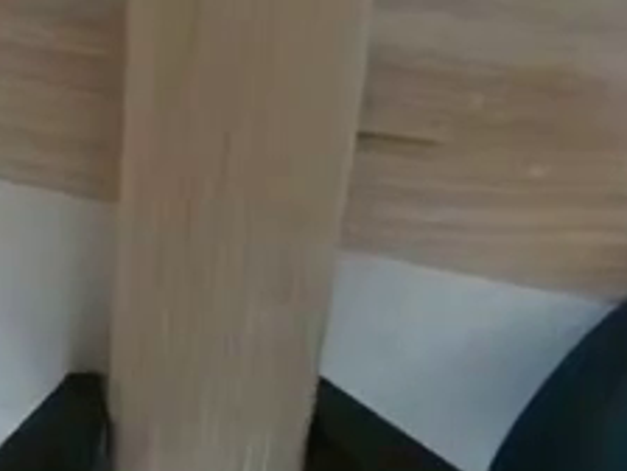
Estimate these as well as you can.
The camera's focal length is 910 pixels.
**Question:** What's the depth to the wooden handle near 236,172 (centimetres)? Answer in JSON.
**Answer:** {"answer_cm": 8.7}

**Question:** Please report the distance between the lens and the spot at 60,4. I need it in centimetres. Answer in JSON.
**Answer:** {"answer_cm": 8.3}

**Question:** What is the distance between the wooden handle near 236,172 and the spot at 239,318, measured point to point (centimetres)? Answer in JSON.
**Answer:** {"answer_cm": 1.5}

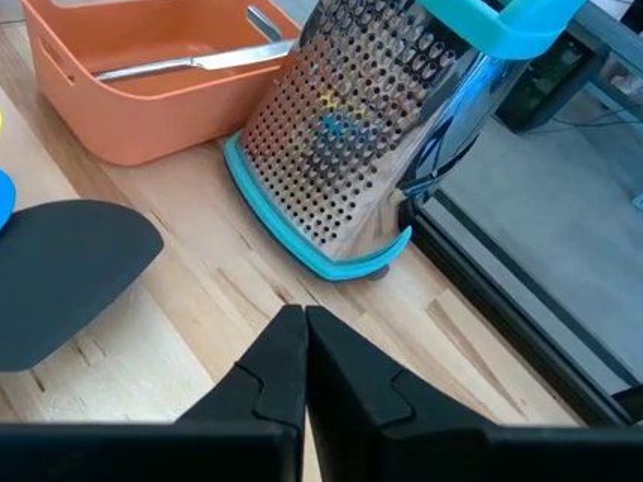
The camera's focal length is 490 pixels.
**Question:** What's the depth to the spot at 63,63 (centimetres)? Answer in JSON.
**Answer:** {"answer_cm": 29.5}

**Question:** Please report the distance between the lens and the black turner blade near 35,301. I need it in centimetres. Answer in JSON.
**Answer:** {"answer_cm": 23.6}

**Question:** What is the distance between the black turner blade near 35,301 and the spot at 63,63, measured point to point (centimetres)? Answer in JSON.
**Answer:** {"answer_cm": 15.8}

